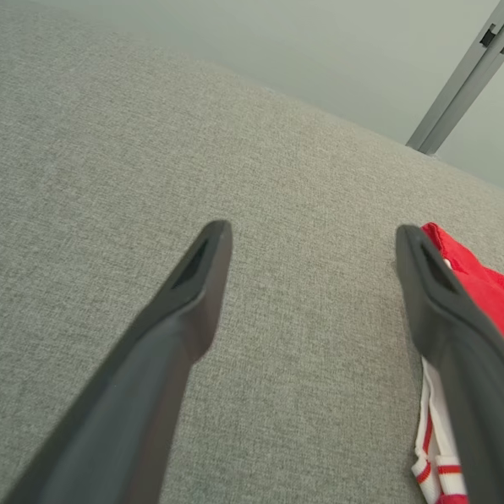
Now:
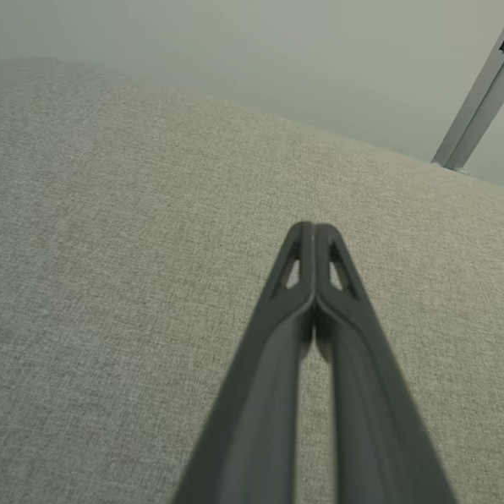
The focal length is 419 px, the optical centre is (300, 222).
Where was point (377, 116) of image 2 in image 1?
[357, 95]
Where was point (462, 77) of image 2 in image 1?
[441, 65]
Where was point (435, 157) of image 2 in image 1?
[410, 139]
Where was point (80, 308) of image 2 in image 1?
[70, 248]
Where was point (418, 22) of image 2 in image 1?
[405, 6]
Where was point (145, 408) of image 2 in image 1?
hidden
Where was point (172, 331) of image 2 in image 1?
[157, 275]
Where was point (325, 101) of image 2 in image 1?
[307, 75]
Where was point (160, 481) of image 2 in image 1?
hidden
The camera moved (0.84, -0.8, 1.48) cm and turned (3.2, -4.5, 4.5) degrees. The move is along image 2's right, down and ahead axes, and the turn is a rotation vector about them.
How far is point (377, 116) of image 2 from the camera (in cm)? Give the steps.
Same point in image 1: (357, 95)
Lens distortion: small
Without the rotation = (357, 95) rotated by (-3.2, 4.5, -4.5) degrees = (380, 113)
Parallax in x = 380 - 377 = 3 px, too small to triangulate
Depth by eye ≈ 73.1 cm
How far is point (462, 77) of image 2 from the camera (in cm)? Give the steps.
Same point in image 1: (441, 65)
Lens distortion: small
Without the rotation = (441, 65) rotated by (-3.2, 4.5, -4.5) degrees = (463, 75)
Parallax in y = 75 - 77 = -2 px, too small to triangulate
Depth by eye ≈ 68.6 cm
